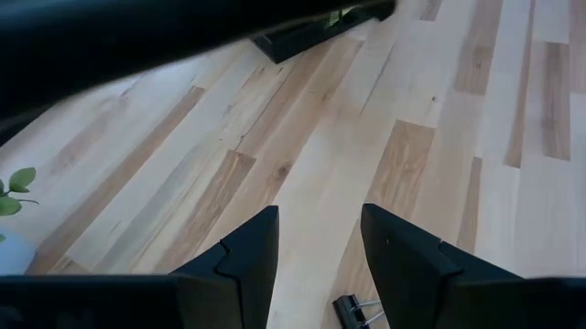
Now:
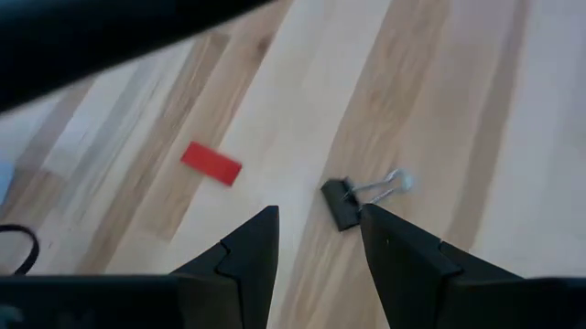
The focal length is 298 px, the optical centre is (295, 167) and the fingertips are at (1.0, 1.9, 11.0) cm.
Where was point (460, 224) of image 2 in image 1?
out of view
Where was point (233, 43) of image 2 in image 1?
[258, 165]
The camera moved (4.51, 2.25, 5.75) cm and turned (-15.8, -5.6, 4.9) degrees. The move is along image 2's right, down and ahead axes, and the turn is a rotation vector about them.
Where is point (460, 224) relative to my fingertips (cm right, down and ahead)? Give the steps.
Match in image 1: out of view, so can't triangulate
Depth by eye ~ 18.6 cm
Right of the camera = (x - centre x) * depth / focal length = (460 - 295) * 18.6 / 298 = 10.3 cm
Down from the camera = (y - centre y) * depth / focal length = (224 - 167) * 18.6 / 298 = 3.6 cm
Offset = (right, down, depth) - fingertips = (10.3, 3.6, 18.6) - (1.0, 1.9, 11.0) = (9.3, 1.7, 7.6) cm
Is that point where the fingertips would close? no
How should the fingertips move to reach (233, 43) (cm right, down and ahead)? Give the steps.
Match in image 1: (258, 165)
Lens distortion: small
With the camera's turn undone = (258, 165) rotated by (15.8, 5.6, -4.9) degrees = (283, 83)
Disparity in x = 283 - 233 = 50 px
Pixels from centre = 283 - 295 = -12 px
Depth = (focal length * move right - pixels from centre * move ahead) / disparity = (298 * 4.51 - (-12) * 5.75) / 50 = (1343.98 - (-69)) / 50 = 1412.98 / 50 = 28.3 cm
Right of the camera ~ -5.9 cm
Down from the camera ~ -11.9 cm
Offset = (right, down, depth) - fingertips = (-5.9, -11.9, 28.3) - (1.0, 1.9, 11.0) = (-6.9, -13.8, 17.3) cm
Is that point where the fingertips would close? no
